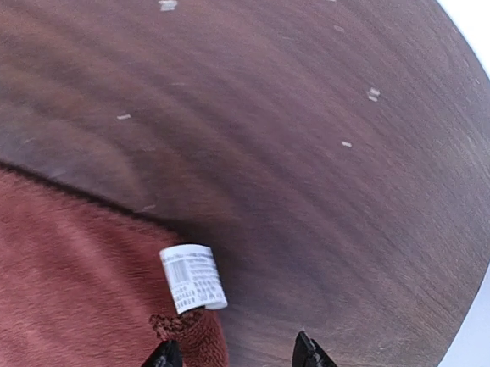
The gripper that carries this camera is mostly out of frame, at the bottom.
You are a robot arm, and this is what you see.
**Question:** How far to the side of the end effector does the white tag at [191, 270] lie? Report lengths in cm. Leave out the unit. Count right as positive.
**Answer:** -1.8

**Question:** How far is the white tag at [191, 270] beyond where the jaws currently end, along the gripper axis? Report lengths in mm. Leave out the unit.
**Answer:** 23

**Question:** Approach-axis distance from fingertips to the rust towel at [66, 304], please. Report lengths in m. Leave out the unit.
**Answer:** 0.015

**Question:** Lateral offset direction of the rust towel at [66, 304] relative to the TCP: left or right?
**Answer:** left

